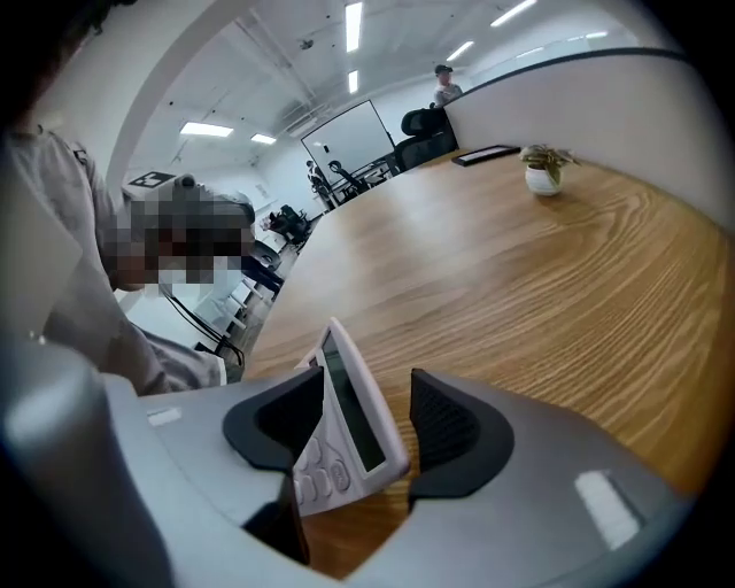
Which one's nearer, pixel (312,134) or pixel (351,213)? pixel (351,213)
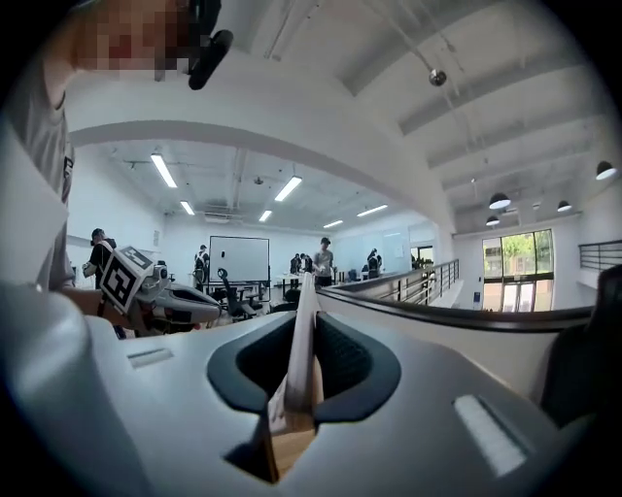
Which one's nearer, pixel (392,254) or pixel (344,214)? pixel (392,254)
